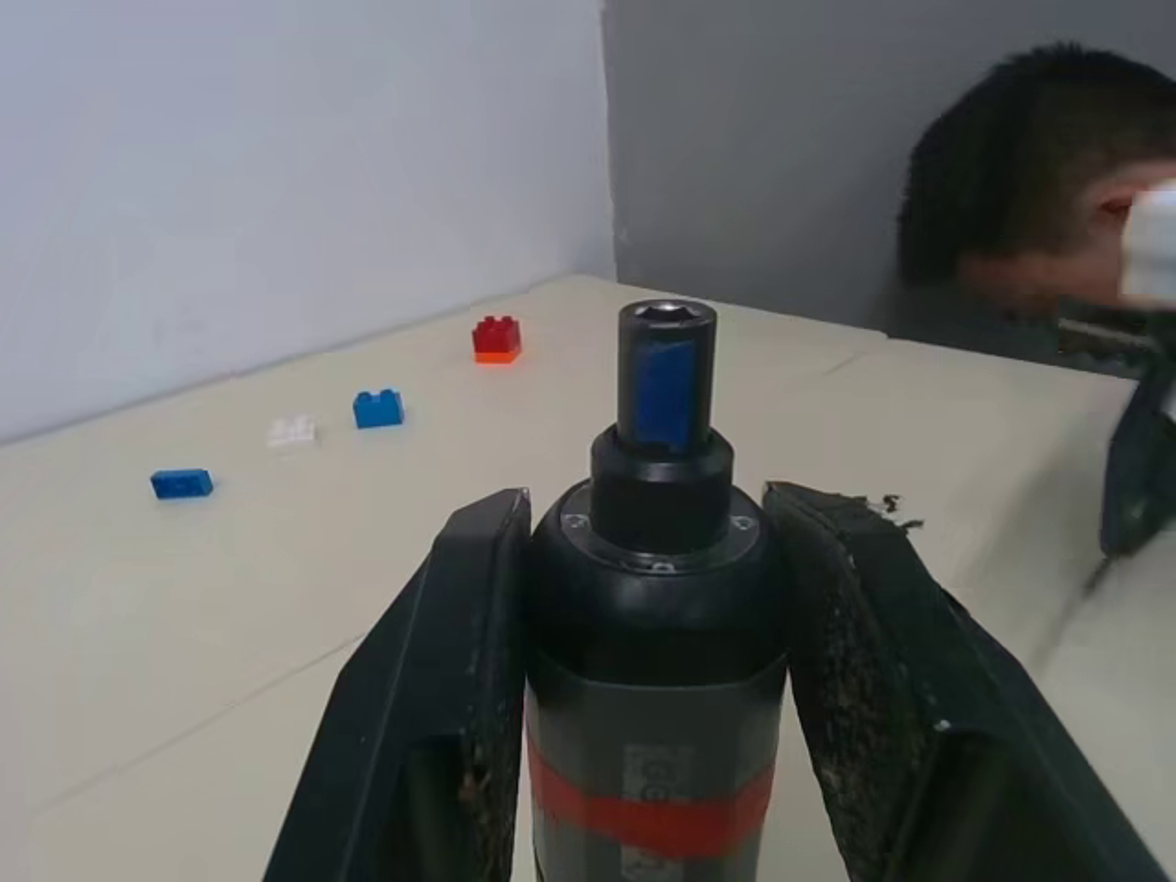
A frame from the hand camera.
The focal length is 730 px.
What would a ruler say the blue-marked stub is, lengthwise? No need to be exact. 11mm
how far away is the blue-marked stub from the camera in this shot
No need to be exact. 74mm
